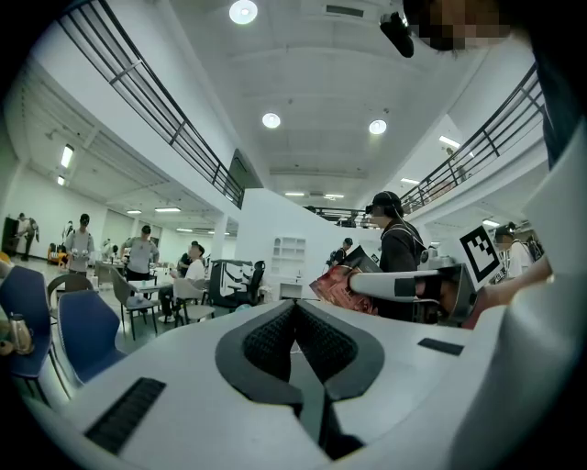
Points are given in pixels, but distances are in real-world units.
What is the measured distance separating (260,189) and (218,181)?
1.723 meters

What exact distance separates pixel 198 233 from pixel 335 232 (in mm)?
7465

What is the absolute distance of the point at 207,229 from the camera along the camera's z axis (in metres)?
7.013

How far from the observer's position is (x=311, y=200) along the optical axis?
31.187 feet

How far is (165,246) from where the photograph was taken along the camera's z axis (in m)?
6.207

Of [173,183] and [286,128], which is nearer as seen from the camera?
[173,183]

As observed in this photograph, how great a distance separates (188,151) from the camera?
8.048 ft

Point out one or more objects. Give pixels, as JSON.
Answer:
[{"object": "red packet", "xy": [337, 286]}]

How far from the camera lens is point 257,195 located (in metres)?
5.183

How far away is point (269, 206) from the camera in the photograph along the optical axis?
501.7 centimetres

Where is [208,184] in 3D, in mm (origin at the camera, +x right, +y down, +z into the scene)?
(-2203, -1285, 3102)

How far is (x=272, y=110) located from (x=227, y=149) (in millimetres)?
2112

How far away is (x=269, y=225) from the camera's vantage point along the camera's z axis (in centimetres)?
480.5

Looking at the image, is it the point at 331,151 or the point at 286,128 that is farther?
the point at 331,151

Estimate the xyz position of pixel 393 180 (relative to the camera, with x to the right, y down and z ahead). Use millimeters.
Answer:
(5194, -2902, 6165)

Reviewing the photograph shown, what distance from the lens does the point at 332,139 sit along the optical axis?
495.1 centimetres

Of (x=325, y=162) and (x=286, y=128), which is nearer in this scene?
(x=286, y=128)

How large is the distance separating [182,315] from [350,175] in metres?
8.580
